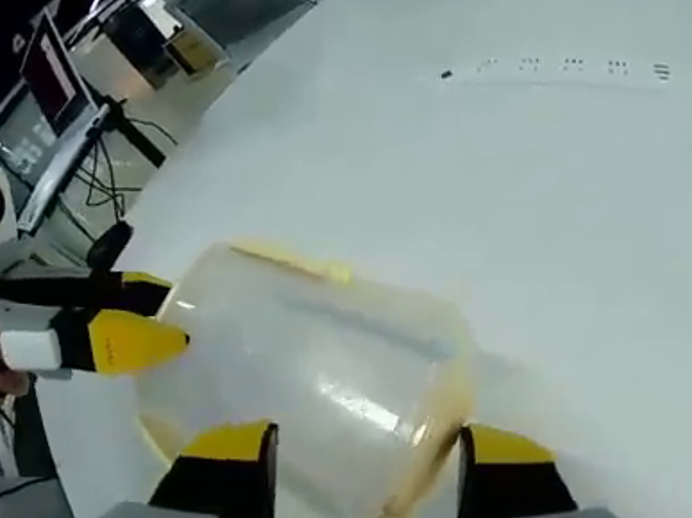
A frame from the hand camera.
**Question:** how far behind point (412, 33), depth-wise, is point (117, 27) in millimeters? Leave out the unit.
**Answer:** 2975

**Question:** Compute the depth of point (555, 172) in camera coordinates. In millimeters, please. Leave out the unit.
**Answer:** 211

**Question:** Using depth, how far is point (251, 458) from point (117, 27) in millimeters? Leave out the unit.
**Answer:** 5234

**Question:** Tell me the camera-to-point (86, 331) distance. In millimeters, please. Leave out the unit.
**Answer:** 140

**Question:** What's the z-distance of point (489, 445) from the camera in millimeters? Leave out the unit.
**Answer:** 90

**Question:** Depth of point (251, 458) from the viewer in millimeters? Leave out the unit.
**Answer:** 85

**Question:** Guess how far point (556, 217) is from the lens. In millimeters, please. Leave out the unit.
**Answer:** 196

